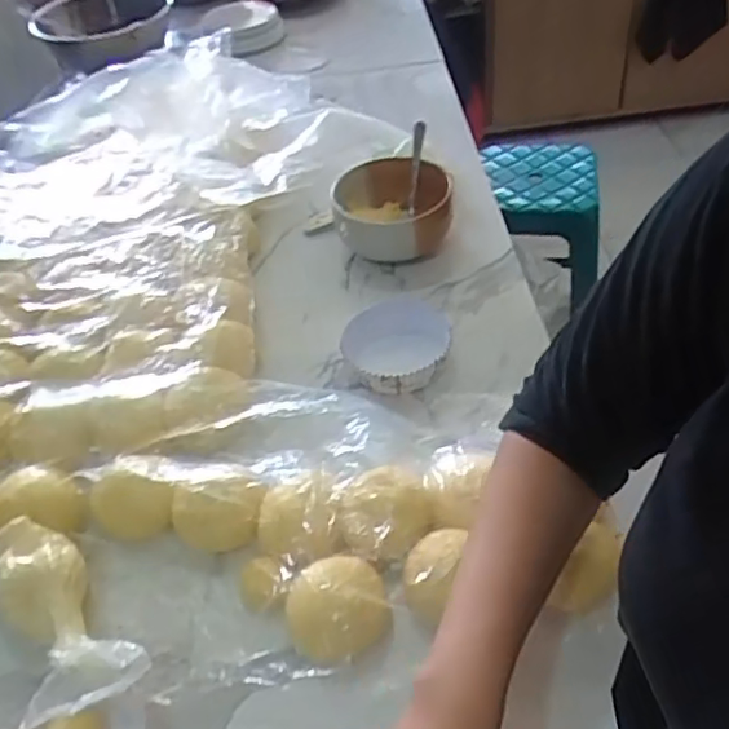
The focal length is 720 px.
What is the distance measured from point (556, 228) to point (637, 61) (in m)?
1.031

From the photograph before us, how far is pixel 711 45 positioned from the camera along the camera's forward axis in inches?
84.71

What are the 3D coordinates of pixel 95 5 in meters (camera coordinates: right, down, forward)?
(-0.424, -0.564, 1.220)

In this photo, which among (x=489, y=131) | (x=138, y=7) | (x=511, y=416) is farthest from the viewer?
(x=489, y=131)

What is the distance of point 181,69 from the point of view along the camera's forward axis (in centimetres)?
98.8

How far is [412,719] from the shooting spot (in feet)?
1.118

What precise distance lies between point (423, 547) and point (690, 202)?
1.005 ft

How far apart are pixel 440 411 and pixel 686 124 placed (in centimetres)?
188.6

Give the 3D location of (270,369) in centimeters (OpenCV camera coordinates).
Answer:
(-8.6, 0.6, 67.7)

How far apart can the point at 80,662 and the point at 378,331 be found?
383mm

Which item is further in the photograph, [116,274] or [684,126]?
[684,126]

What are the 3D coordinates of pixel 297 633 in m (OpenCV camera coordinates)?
(-0.045, 0.184, 0.480)

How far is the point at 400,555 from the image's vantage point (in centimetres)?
50.4

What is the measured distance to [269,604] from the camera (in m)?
0.496

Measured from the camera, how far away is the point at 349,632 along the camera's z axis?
460mm

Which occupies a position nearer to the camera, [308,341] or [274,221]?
[308,341]

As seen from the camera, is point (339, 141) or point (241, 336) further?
point (339, 141)

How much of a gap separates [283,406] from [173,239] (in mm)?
275

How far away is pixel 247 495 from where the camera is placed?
543 mm

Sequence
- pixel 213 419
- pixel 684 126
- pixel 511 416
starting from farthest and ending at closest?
pixel 684 126, pixel 213 419, pixel 511 416

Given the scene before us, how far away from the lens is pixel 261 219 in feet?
2.771

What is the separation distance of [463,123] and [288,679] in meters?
1.231

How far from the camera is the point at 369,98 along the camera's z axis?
120.4 centimetres
